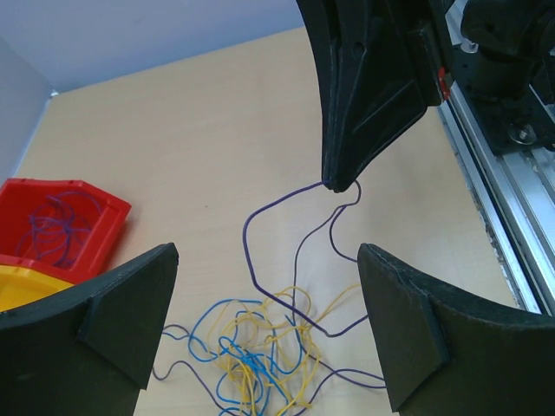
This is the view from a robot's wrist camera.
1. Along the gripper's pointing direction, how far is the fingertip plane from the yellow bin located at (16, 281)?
107 mm
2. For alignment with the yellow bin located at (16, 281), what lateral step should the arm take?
left 307 mm
